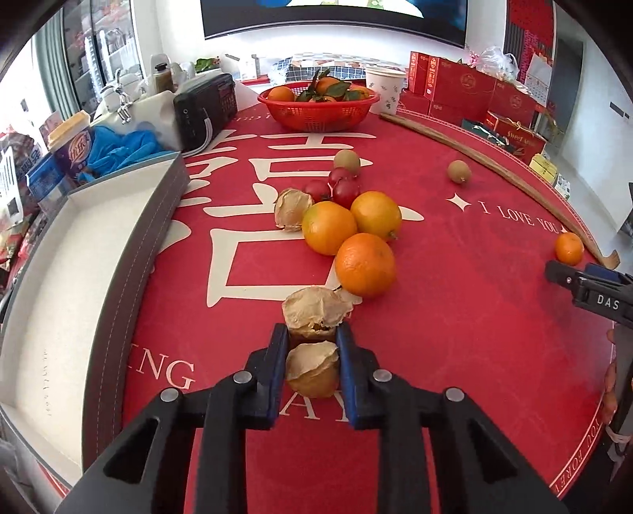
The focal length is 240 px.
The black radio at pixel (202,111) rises 8.3 cm from the table.
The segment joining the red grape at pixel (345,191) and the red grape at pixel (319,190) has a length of 1.9 cm.
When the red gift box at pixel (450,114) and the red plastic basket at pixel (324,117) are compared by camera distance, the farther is the red gift box.
